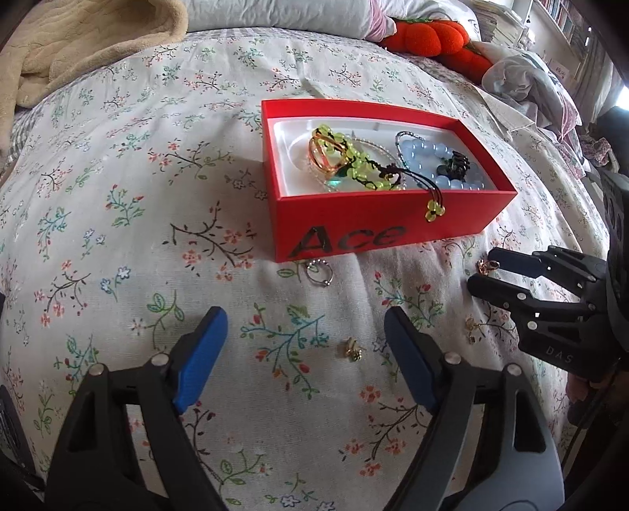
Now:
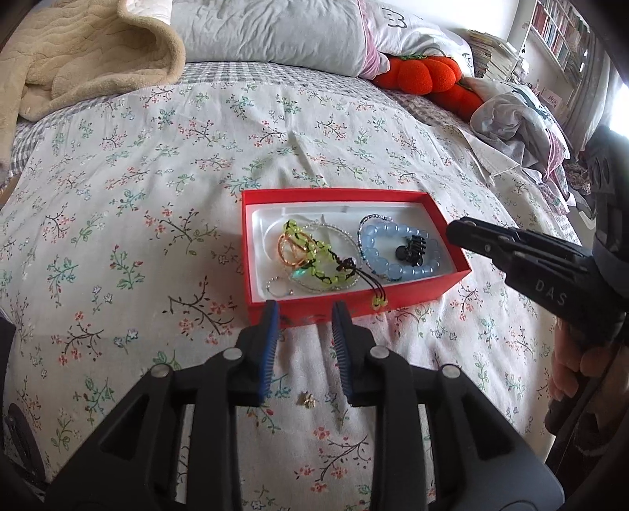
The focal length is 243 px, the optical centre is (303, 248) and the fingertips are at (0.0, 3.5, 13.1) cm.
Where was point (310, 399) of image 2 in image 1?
[355, 349]
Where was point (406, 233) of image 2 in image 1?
[444, 153]
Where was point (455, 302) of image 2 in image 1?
[495, 241]
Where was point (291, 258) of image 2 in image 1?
[325, 164]
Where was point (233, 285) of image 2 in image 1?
[252, 211]
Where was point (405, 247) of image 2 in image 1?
[445, 165]
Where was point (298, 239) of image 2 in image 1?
[334, 137]
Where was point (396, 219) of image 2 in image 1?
[430, 141]
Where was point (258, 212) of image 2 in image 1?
[280, 124]
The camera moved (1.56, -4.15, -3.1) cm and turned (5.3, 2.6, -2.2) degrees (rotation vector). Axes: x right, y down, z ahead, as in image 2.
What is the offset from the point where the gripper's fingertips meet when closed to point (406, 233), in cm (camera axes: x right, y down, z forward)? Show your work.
Match in image 1: (444, 153)
Lens distortion: too large to triangulate
Depth ≈ 19.5 cm
Right of the camera ≈ 8.8 cm
Down from the camera ≈ -1.3 cm
Offset = (right, down, depth) − fingertips = (8.8, -1.3, 19.5) − (0.0, 3.5, 13.1) = (8.8, -4.8, 6.4) cm
If I closed now, would that point be between the fingertips? no
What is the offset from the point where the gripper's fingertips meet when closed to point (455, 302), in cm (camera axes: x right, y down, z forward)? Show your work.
Match in image 1: (495, 241)
Lens distortion: too large to triangulate
Depth ≈ 21.6 cm
Right of the camera ≈ 16.0 cm
Down from the camera ≈ 5.8 cm
Offset = (right, down, depth) − fingertips = (16.0, 5.8, 21.6) − (0.0, 3.5, 13.1) = (16.0, 2.3, 8.5) cm
If I closed now, would that point be between the fingertips? no
